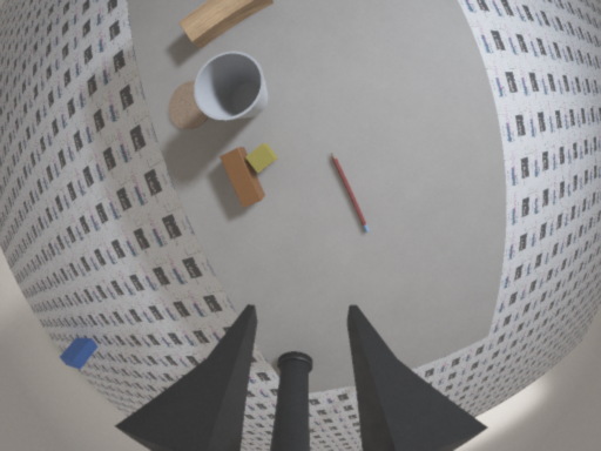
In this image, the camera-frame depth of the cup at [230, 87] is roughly 30.8 cm.
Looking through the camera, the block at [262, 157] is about 33.1 cm away.
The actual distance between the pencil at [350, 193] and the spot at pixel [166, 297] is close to 142.8 cm.
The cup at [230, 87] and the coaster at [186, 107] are 9.2 cm apart.
